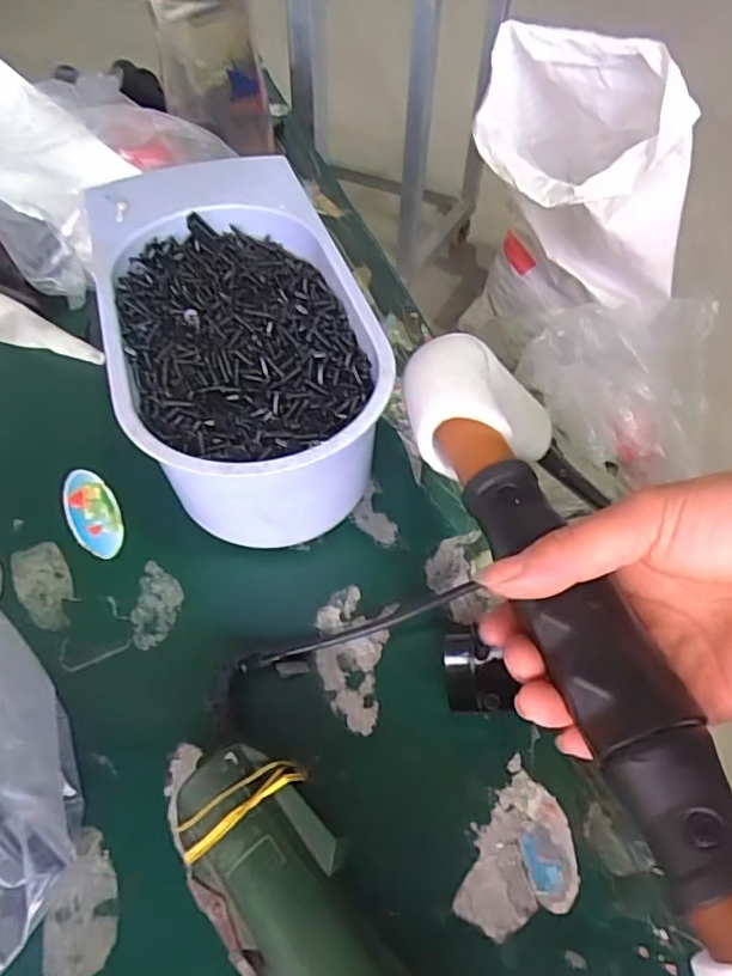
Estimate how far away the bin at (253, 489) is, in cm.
42.8
